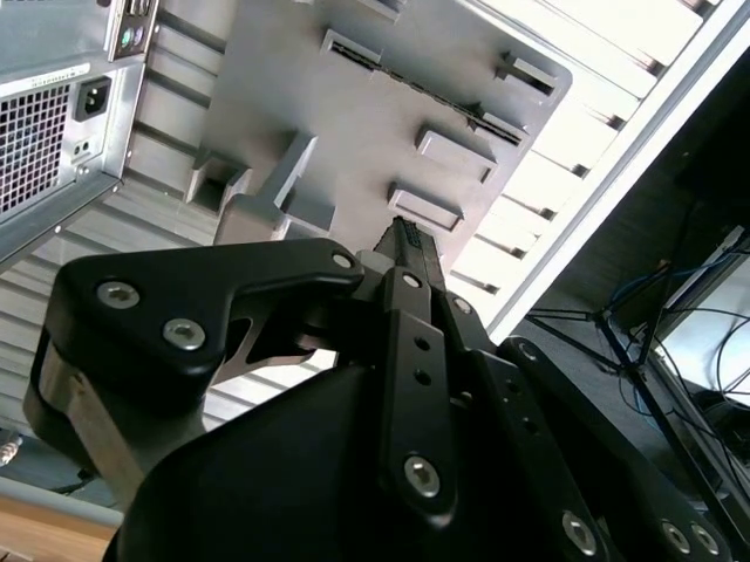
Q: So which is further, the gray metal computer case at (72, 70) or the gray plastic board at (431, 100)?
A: the gray plastic board
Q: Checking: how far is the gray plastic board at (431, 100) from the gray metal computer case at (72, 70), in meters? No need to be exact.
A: 0.21m
